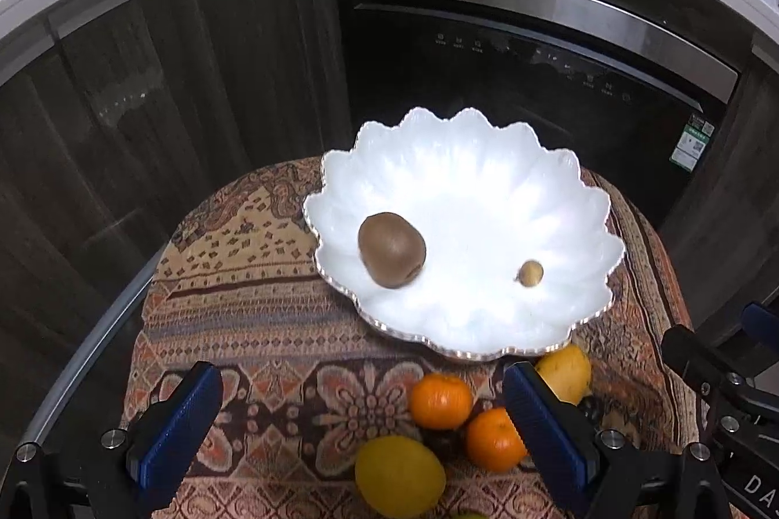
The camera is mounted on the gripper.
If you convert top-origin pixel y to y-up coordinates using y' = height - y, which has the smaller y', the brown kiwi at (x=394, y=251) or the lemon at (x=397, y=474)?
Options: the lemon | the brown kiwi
the lemon
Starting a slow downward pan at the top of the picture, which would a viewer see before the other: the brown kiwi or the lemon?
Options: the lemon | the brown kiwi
the brown kiwi
